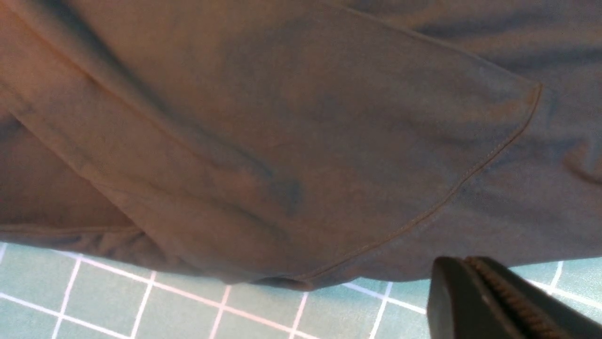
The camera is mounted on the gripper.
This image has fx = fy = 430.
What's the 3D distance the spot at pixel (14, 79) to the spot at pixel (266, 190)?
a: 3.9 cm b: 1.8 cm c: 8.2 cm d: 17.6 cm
d: 17.6 cm
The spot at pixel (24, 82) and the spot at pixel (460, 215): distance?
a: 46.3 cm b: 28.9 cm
b: 28.9 cm
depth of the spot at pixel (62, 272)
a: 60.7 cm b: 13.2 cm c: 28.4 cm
c: 28.4 cm
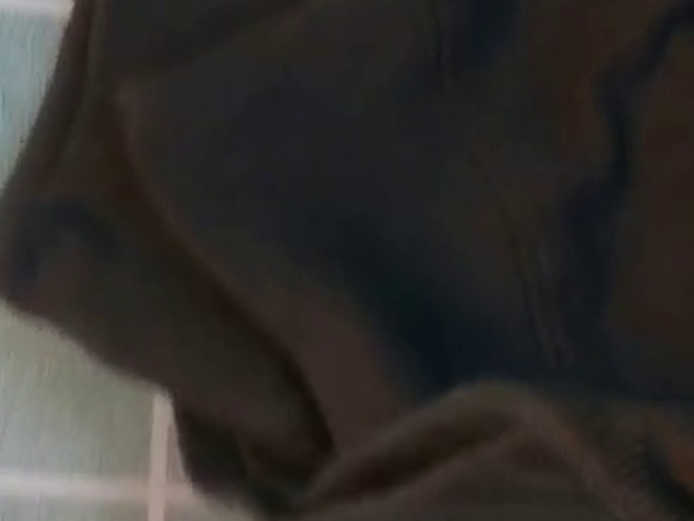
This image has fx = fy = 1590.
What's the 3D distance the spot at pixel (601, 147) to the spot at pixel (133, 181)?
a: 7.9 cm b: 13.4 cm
a: 7.9 cm
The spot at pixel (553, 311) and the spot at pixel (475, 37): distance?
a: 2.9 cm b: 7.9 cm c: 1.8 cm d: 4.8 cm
d: 4.8 cm
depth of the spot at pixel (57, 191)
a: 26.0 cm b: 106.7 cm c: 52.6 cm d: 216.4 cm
a: 26.0 cm
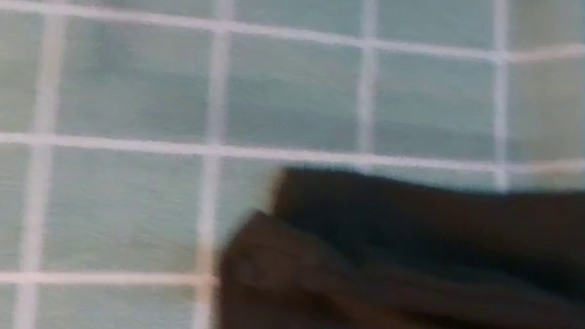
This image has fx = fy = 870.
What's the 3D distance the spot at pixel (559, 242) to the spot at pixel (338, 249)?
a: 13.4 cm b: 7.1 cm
b: 7.1 cm
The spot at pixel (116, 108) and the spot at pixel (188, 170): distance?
2.5 cm
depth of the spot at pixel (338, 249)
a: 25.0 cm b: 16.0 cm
a: 25.0 cm
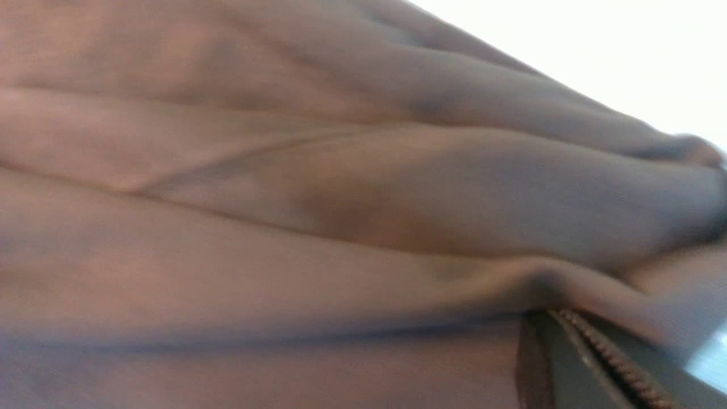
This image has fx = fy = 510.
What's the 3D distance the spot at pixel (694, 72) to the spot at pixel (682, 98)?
0.7 cm
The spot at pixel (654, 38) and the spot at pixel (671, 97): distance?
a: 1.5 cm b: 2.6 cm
a: 1.5 cm
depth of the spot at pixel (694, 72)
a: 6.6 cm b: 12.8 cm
b: 12.8 cm
